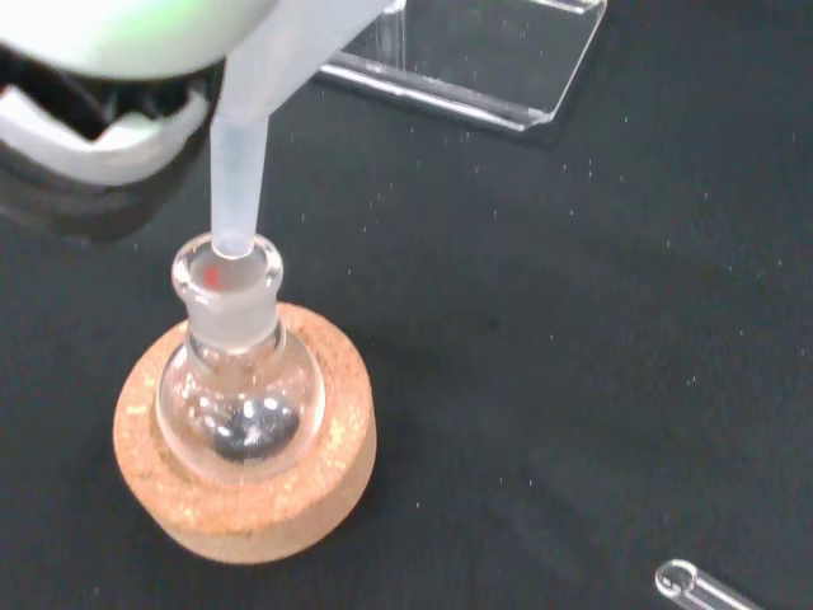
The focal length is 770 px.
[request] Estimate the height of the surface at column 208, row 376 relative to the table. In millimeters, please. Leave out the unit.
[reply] 56
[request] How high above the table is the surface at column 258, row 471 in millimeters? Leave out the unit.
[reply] 31
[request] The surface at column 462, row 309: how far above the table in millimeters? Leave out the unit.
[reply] 0
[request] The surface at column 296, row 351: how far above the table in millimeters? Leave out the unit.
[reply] 45
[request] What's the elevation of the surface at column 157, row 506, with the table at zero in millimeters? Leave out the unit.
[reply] 29
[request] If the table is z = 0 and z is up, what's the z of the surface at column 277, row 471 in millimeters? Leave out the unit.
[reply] 30
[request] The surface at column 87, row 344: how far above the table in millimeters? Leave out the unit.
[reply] 0
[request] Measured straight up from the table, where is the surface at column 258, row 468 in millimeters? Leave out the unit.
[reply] 31
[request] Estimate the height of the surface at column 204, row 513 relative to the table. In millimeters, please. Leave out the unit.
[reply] 30
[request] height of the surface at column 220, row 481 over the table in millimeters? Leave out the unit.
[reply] 30
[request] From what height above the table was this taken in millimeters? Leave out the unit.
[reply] 248
